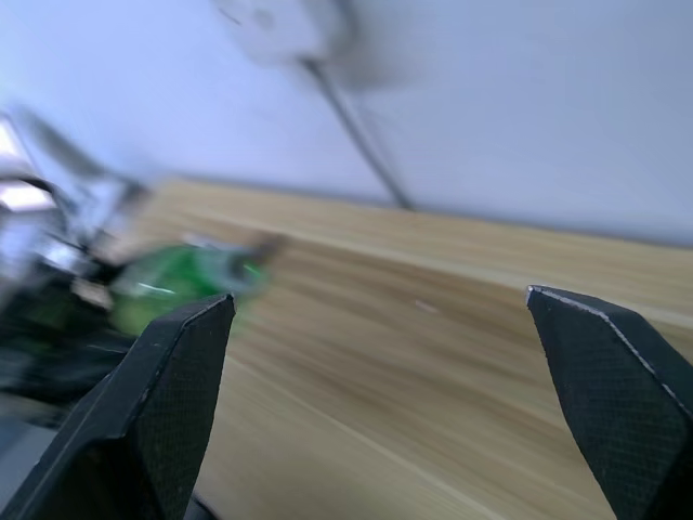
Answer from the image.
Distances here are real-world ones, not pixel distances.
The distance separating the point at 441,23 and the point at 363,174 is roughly 19.7 cm.
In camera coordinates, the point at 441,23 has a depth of 23.7 cm.
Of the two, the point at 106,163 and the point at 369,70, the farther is the point at 106,163.
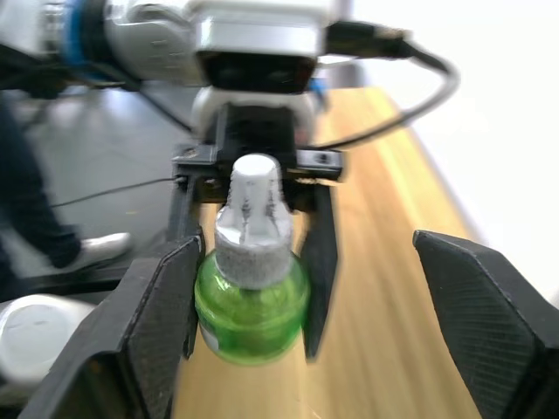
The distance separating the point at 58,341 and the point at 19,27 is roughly 26.3 cm.
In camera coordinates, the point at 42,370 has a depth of 29.9 cm.
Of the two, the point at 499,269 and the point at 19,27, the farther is the point at 19,27.
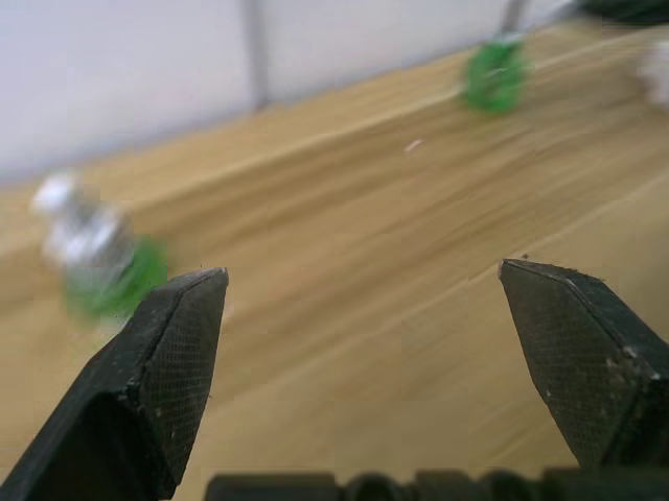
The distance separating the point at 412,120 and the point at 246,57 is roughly 12.8 cm.
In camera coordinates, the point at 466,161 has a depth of 28.0 cm.
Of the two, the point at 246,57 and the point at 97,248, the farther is the point at 246,57.
